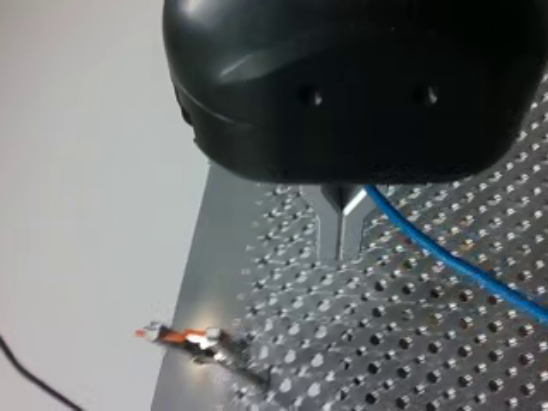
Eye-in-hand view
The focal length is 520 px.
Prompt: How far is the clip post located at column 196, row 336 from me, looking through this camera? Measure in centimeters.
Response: 22.2 cm

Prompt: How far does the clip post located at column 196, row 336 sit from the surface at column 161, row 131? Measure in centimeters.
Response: 31.4 cm

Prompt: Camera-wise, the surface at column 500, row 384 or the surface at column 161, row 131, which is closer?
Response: The surface at column 500, row 384

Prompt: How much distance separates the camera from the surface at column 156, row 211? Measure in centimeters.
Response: 45.4 cm

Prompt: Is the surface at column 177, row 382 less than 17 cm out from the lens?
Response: No

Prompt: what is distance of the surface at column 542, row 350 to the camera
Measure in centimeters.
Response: 34.2 cm

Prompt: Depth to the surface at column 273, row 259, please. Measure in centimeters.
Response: 40.1 cm

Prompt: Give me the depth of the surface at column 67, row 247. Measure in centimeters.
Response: 45.1 cm

